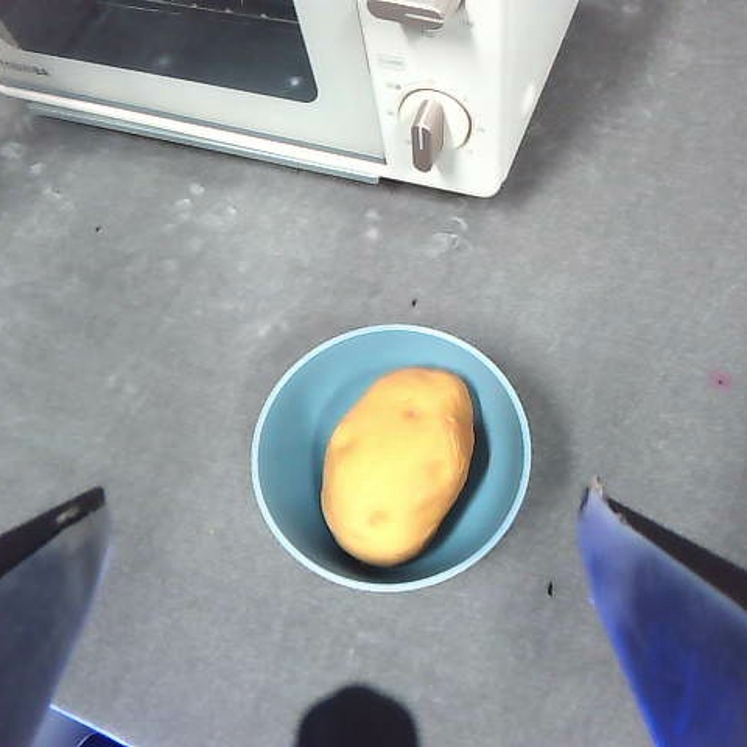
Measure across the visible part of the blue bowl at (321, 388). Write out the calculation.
Actual span ≈ 11.9 cm
Edge pixels: (252, 458), (529, 458)
Span in pixels = 529 - 252 = 277 px
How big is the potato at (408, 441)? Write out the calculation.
Actual span ≈ 9.1 cm
Edge pixels: (345, 548), (450, 373)
Span in pixels = √((450 - 345)² + (548 - 373)²) = 204 px
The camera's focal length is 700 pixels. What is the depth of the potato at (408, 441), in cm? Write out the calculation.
Distance = focal length · actual span / span in pixels = 700 · 9.1 / 204 = 31.2 cm
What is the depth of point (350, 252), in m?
0.42
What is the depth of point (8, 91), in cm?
48.6
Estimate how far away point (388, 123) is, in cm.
36.0
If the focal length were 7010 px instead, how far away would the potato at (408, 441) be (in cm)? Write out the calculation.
Distance = focal length · actual span / span in pixels = 7010 · 9.1 / 204 = 312.7 cm
